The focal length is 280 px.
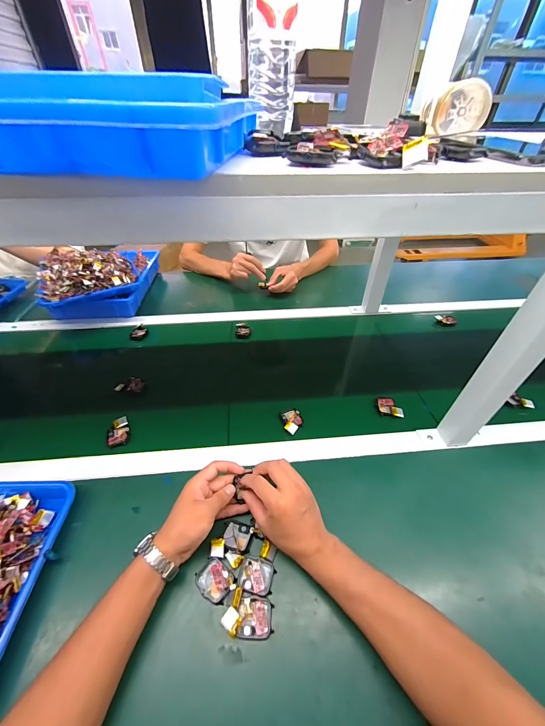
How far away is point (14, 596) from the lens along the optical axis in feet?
1.126

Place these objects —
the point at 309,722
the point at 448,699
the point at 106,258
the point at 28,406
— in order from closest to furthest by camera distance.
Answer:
the point at 448,699
the point at 309,722
the point at 106,258
the point at 28,406

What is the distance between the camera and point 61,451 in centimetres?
57.4

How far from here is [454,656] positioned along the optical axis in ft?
0.883

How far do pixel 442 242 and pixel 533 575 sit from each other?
2615mm

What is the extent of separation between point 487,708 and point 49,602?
1.570 ft

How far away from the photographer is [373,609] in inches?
12.18

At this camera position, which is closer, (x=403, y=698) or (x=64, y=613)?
(x=403, y=698)

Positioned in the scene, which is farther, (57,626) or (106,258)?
(106,258)

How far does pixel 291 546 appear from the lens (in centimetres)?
35.4

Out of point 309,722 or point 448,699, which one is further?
point 309,722

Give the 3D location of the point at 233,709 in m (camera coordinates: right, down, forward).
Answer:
(-0.040, 0.357, 0.292)

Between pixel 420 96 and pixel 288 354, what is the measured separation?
0.849m

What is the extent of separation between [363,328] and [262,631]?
0.740 metres

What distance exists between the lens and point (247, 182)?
9.59 inches

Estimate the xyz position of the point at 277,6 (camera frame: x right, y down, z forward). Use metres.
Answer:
(0.006, -0.419, 0.334)

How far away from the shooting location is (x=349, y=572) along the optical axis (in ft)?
1.091

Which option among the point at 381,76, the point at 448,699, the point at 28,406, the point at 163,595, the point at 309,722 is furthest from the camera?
the point at 381,76

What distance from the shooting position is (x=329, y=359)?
118.6cm

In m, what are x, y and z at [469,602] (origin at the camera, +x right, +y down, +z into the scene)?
(0.240, 0.293, 0.346)

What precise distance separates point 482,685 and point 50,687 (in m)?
0.392

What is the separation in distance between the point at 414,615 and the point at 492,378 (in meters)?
0.315

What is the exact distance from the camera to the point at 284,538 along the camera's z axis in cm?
35.6
